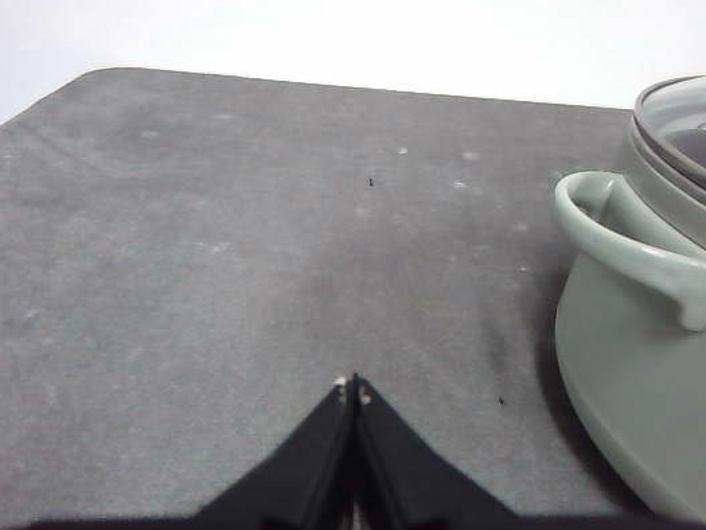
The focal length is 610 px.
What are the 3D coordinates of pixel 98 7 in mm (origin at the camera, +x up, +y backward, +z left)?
(297, -714, 293)

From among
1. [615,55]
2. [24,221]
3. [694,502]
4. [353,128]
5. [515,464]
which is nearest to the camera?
[694,502]

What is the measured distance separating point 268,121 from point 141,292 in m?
0.312

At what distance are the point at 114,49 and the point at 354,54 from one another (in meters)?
0.286

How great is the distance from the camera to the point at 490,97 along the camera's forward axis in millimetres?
747

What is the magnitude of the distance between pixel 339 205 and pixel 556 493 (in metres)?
0.278

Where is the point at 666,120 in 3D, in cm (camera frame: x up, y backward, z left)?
(6.5, -27.9, -14.1)

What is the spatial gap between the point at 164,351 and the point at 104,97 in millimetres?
440

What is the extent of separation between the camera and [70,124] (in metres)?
0.586

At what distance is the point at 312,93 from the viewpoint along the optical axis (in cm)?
72.1

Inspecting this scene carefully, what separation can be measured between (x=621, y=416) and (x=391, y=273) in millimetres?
186

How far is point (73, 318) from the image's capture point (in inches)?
13.38

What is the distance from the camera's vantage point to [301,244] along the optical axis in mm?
424

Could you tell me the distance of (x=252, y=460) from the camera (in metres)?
0.265

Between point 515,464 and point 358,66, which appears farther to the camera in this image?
point 358,66

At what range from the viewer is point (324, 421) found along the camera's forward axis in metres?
0.107

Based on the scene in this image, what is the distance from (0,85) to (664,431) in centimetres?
82.4

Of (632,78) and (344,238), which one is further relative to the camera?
(632,78)

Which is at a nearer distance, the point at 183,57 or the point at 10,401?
the point at 10,401

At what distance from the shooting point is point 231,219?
0.448 meters

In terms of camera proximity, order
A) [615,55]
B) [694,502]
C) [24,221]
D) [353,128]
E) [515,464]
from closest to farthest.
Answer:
1. [694,502]
2. [515,464]
3. [24,221]
4. [353,128]
5. [615,55]

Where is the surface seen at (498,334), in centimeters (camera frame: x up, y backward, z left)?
(-4.0, -35.2, -8.4)

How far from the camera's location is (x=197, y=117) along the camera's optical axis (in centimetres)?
62.6
